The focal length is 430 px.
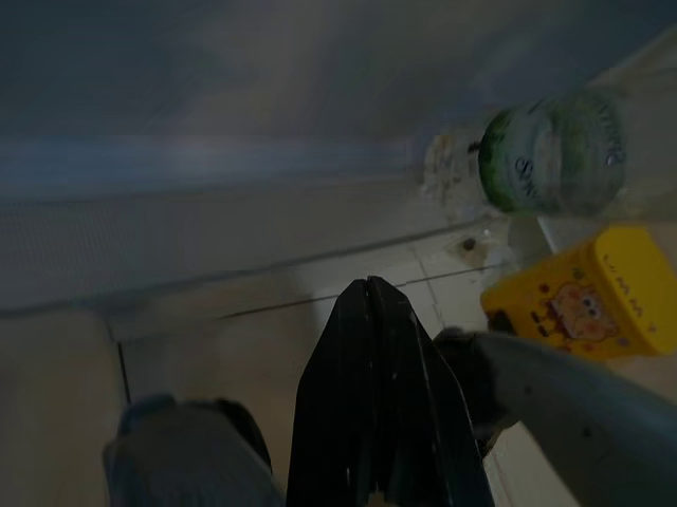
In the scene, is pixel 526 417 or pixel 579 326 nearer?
pixel 526 417

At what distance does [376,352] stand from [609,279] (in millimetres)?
699

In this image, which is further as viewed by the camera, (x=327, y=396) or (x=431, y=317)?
(x=431, y=317)

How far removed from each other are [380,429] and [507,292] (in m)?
0.80

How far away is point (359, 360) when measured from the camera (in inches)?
2.98

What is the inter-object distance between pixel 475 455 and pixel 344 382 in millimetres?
23

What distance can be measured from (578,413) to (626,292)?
0.49m

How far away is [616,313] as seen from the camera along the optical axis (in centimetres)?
65.2

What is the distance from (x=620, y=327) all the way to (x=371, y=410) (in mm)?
734

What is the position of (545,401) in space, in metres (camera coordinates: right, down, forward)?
(0.144, 0.103, 0.291)

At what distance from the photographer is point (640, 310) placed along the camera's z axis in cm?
65.3

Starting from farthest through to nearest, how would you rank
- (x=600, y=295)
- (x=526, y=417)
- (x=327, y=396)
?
1. (x=600, y=295)
2. (x=526, y=417)
3. (x=327, y=396)

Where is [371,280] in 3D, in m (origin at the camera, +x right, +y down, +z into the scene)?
(0.008, 0.006, 0.100)

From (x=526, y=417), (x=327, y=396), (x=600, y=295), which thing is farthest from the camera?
(x=600, y=295)

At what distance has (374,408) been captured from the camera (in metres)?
0.07

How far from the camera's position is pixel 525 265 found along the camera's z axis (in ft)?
2.87

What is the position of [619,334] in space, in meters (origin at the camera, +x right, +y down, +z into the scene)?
(0.440, 0.127, 0.657)

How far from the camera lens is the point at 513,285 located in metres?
0.79

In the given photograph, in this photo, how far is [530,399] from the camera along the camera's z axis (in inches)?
11.94

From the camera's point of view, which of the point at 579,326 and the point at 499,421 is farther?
the point at 579,326

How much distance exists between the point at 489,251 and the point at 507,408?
0.57 meters

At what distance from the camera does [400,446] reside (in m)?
0.07

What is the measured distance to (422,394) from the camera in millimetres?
69
